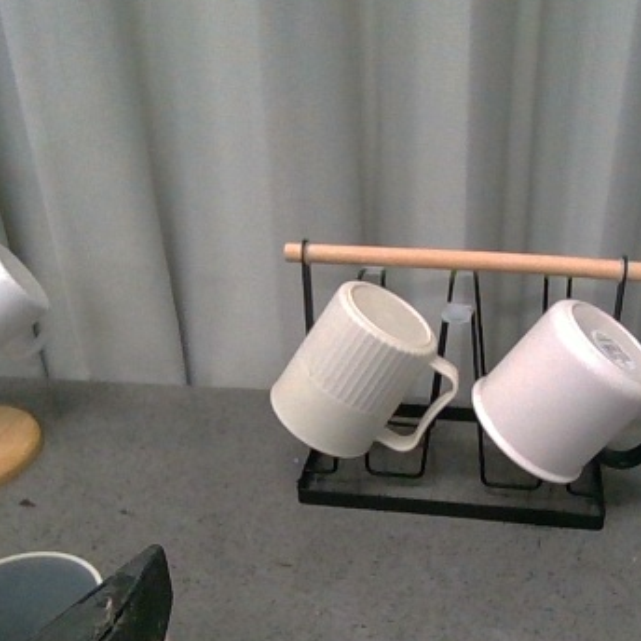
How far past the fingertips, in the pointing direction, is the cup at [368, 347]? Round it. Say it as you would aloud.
thirty-five centimetres
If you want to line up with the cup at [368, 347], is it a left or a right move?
left
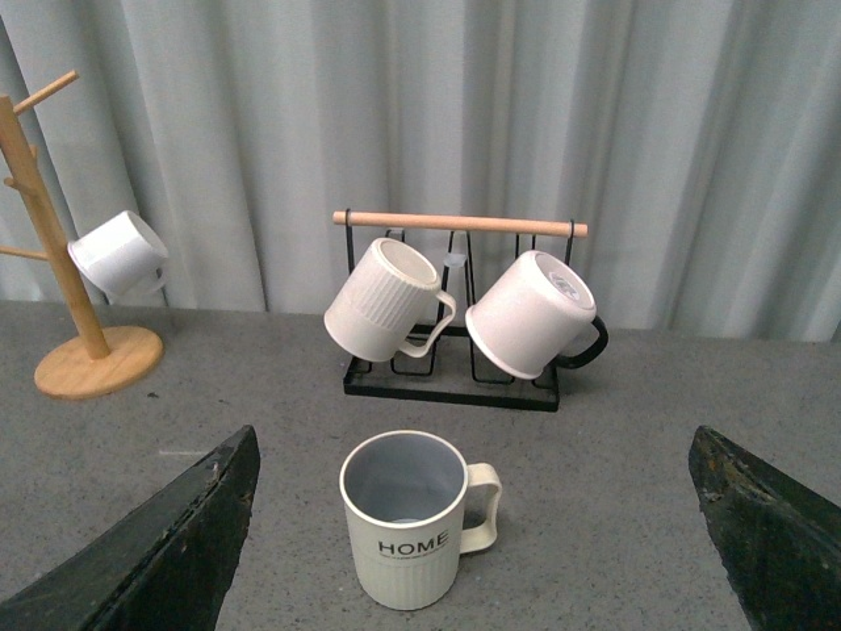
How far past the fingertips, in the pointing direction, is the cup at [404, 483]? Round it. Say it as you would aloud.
twenty-one centimetres
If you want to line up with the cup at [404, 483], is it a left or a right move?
left
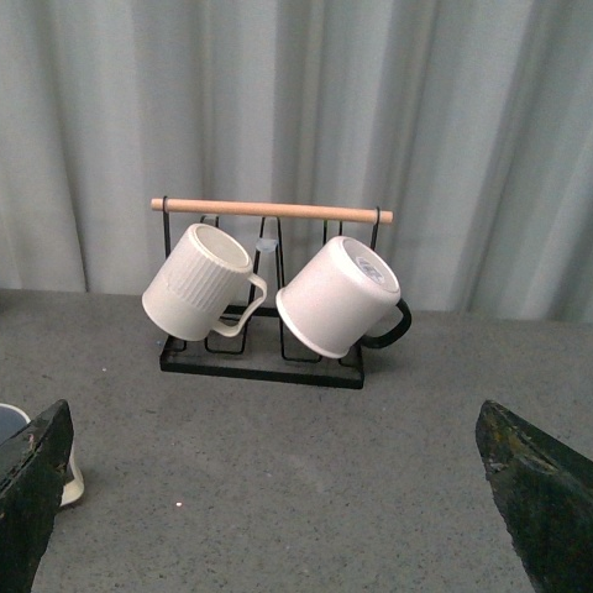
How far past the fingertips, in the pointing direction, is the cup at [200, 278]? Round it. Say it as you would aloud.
thirty-five centimetres
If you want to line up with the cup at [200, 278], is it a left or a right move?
left
